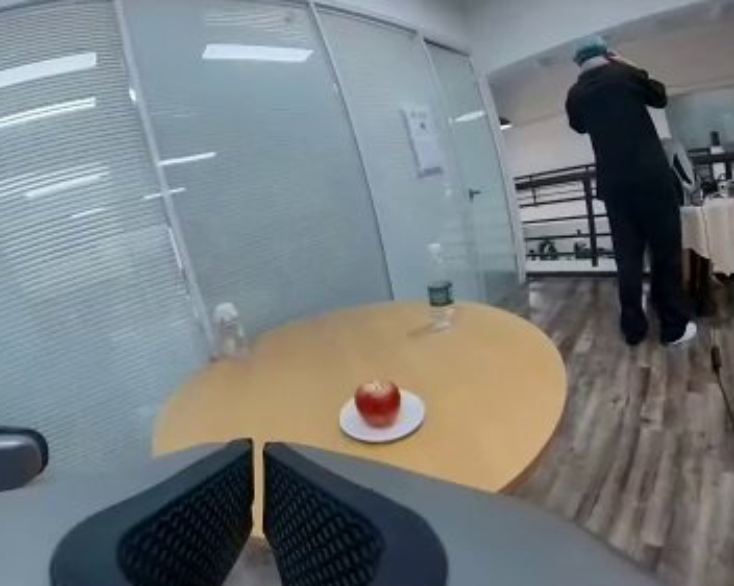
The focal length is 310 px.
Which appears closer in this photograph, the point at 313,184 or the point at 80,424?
the point at 80,424

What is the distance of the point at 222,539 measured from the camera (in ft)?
0.246

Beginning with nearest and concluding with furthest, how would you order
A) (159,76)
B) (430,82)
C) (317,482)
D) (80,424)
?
(317,482) → (80,424) → (159,76) → (430,82)

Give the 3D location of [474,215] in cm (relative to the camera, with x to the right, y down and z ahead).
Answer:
(88.7, -61.1, 261.5)

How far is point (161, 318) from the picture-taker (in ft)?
3.211

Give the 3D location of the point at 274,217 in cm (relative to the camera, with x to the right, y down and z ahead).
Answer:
(-39.2, -33.2, 131.1)

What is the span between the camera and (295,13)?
137.4 cm

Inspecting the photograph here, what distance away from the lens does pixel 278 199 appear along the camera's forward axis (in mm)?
1323

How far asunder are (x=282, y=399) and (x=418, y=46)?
8.920 ft

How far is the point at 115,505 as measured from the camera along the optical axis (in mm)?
49

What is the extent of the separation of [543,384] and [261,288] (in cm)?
105.6

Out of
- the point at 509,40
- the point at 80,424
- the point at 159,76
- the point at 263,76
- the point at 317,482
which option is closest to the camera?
the point at 317,482

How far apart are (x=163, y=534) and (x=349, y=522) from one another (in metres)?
0.045

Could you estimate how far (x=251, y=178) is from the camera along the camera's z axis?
4.021 feet

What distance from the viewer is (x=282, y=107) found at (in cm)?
132.9

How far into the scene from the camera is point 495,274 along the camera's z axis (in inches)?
114.00

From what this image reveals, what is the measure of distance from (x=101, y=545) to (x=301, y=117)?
5.457 feet

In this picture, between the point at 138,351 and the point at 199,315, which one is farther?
the point at 199,315

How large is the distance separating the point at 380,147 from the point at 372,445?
170.3 cm

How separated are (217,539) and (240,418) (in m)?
0.627

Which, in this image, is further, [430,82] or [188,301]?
[430,82]

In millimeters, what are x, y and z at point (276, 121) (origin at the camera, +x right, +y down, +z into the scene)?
(-378, -798, 1304)

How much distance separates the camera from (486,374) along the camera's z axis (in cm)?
65.1
